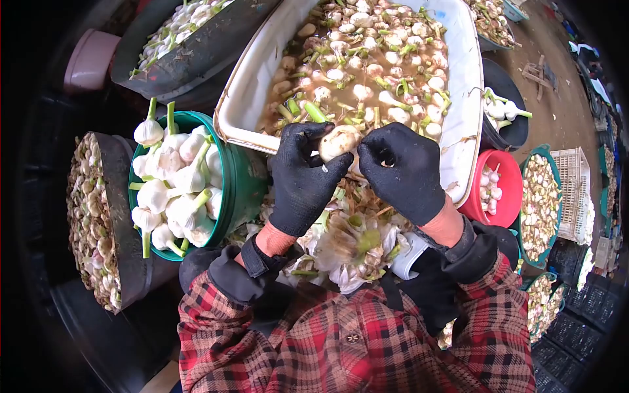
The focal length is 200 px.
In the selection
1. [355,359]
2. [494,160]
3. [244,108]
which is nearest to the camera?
[355,359]

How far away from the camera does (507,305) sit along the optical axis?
14.5 centimetres

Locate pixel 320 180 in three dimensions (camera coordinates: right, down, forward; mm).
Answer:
(-9, -23, 207)

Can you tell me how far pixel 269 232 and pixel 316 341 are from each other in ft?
0.526

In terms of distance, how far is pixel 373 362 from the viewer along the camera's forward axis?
0.172 metres

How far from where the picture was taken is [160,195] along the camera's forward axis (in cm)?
26.3

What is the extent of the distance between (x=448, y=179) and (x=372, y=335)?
31.7 centimetres

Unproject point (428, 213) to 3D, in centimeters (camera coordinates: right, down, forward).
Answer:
(10.8, 1.2, 19.9)

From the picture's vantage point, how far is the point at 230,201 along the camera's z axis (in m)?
0.323

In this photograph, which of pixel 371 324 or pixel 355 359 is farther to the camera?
pixel 371 324

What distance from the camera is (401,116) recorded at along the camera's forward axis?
42.6 cm

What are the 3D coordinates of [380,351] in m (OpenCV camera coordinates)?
(0.060, 0.174, 0.183)

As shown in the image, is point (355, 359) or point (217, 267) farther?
point (217, 267)

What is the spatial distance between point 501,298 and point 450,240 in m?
0.115

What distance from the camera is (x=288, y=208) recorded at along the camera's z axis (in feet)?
0.675

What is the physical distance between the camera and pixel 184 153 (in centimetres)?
26.9

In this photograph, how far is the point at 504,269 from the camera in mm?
190

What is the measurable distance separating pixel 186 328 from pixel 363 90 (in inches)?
22.48

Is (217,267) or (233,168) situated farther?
(233,168)

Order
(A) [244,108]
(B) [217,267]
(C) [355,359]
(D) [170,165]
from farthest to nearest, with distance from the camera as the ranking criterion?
(A) [244,108]
(D) [170,165]
(B) [217,267]
(C) [355,359]

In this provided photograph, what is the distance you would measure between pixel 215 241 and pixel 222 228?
30 millimetres

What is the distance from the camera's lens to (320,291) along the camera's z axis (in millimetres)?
406

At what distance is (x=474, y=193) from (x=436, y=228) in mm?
381
